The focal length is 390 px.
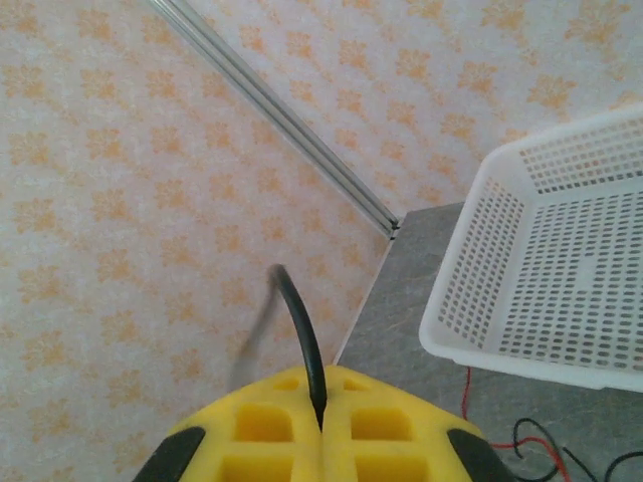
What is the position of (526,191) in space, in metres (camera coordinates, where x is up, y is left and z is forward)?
(0.072, -0.312, 0.605)

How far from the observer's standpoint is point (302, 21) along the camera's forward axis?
0.592 meters

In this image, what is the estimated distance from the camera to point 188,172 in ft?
2.200

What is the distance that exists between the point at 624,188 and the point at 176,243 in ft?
2.171

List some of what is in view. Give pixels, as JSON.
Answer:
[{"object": "black cable", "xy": [303, 332]}]

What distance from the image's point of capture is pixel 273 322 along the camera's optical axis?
29.14 inches

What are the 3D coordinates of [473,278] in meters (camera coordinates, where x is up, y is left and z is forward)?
(-0.056, -0.201, 0.532)

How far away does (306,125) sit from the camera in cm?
78.4

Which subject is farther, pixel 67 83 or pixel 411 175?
pixel 411 175

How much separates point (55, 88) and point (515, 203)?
0.707 meters

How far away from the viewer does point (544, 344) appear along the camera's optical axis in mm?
466

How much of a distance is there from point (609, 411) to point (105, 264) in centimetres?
65.7

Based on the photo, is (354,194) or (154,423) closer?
(154,423)

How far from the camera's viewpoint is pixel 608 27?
16.51 inches

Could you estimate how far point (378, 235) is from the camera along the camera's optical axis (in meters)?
0.915

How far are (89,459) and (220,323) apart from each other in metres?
0.259

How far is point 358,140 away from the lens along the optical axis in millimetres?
755

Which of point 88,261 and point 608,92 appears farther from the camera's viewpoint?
point 88,261
